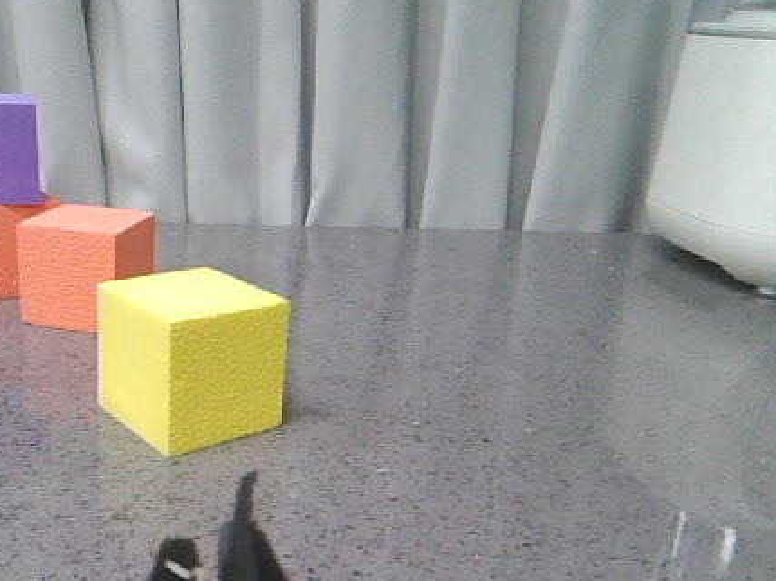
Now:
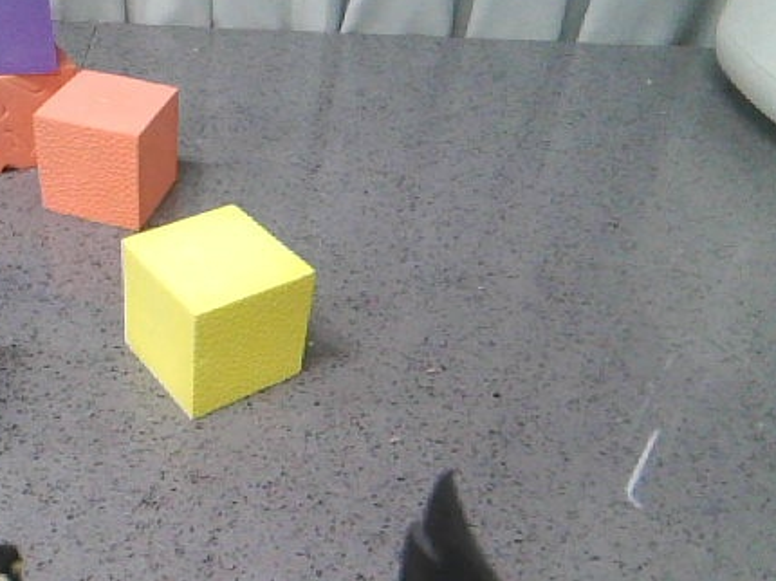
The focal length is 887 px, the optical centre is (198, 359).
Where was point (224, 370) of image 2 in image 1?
[201, 402]
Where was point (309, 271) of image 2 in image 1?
[283, 300]
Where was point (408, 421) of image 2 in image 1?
[396, 458]
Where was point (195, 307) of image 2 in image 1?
[169, 317]
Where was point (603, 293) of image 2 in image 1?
[580, 374]
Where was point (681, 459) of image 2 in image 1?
[687, 484]
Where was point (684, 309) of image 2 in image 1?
[663, 384]
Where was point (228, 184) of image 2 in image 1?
hidden
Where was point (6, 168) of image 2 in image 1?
out of view
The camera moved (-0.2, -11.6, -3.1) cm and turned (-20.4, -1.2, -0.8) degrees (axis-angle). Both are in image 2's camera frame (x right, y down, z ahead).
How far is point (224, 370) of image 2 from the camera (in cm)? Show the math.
Match in image 1: (201, 402)
Lens distortion: small
Without the rotation = (201, 402) rotated by (20.4, 1.2, 0.8) degrees = (222, 77)
Parallax in y = 77 - 370 = -293 px
Pixels from centre = 77 - 359 = -282 px
Depth = (focal length · move down - pixels from centre · move ahead) / parallax = (887 · (-11.6) - (-282) · (-3.1)) / (-293) = (-10289.2 - 874.2) / (-293) = -11163.4 / (-293) = 38.1 cm
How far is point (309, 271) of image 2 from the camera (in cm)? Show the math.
Match in image 1: (283, 300)
Lens distortion: small
Without the rotation = (283, 300) rotated by (20.4, 1.2, 0.8) degrees = (314, -39)
Parallax in y = -39 - 271 = -310 px
Pixels from centre = -39 - 359 = -398 px
Depth = (focal length · move down - pixels from centre · move ahead) / parallax = (887 · (-11.6) - (-398) · (-3.1)) / (-310) = (-10289.2 - 1233.8) / (-310) = -11523 / (-310) = 37.2 cm
